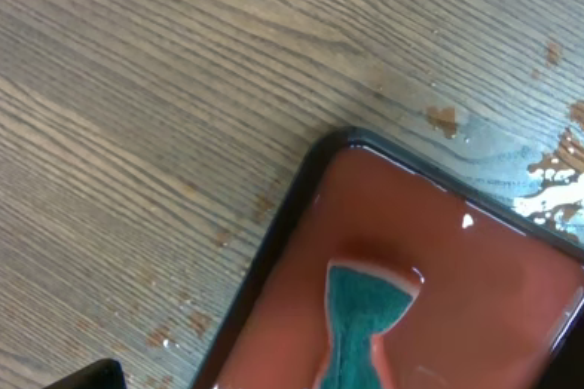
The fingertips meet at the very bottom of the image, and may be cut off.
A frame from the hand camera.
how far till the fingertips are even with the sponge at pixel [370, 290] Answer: 0.148 meters
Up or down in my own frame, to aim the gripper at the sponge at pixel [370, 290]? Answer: Down
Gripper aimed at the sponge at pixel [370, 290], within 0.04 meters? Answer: No
